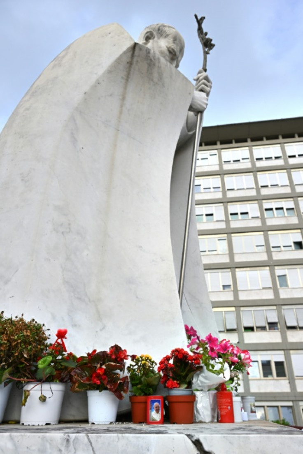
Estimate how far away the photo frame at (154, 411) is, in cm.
184.4
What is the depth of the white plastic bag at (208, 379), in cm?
214.1
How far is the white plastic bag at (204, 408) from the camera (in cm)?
211.9
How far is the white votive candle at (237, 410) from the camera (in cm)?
244.7
